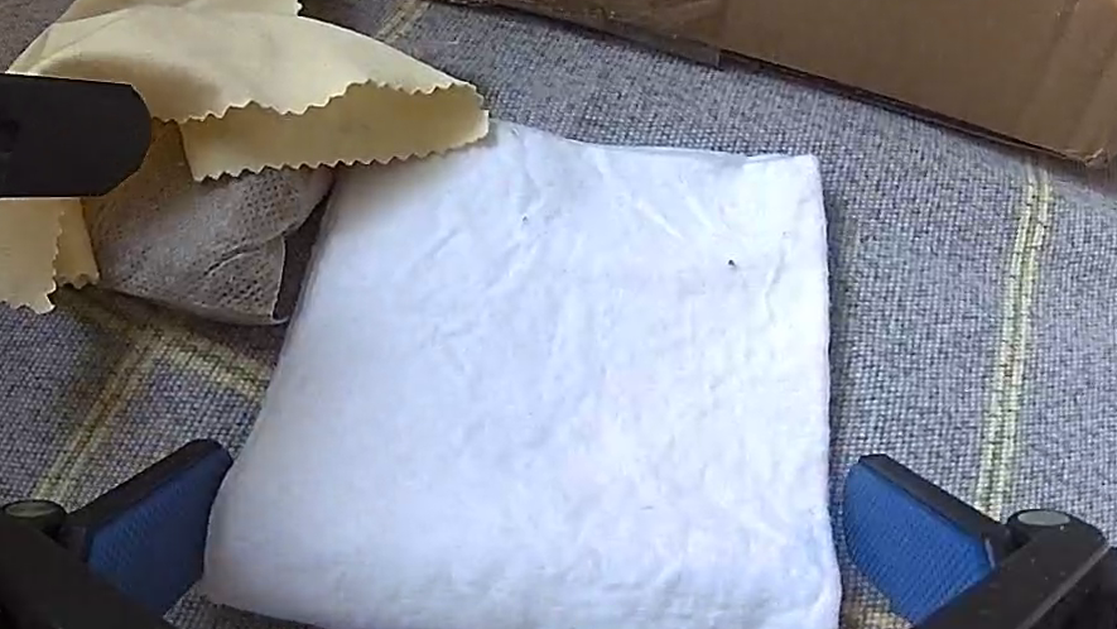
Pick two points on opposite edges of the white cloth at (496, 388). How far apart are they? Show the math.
Physical size ≈ 9.5 cm
Edges: (278, 364), (826, 425)
Size in pixels = √((826 − 278)² + (425 − 364)²) = 551 px
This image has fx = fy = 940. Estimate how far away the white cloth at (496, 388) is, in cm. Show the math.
Distance from the camera = focal length × physical size / size in pixels = 940 × 9.5 / 551 = 16.2 cm
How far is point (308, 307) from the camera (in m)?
0.165
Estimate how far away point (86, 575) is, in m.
0.080
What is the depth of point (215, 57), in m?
0.162
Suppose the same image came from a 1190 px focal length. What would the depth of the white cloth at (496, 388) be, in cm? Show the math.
Distance from the camera = focal length × physical size / size in pixels = 1190 × 9.5 / 551 = 20.5 cm
